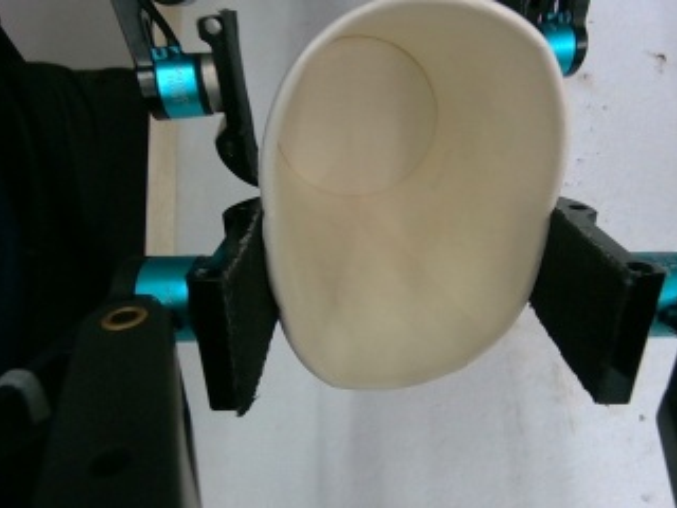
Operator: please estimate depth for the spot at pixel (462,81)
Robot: 10.8 centimeters.
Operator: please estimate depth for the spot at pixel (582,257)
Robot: 8.4 centimeters.
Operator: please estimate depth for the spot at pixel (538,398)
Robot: 19.3 centimeters.
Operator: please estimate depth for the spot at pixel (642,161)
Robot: 22.7 centimeters.
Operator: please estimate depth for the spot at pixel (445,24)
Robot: 9.0 centimeters.
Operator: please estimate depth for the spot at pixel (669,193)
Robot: 22.3 centimeters.
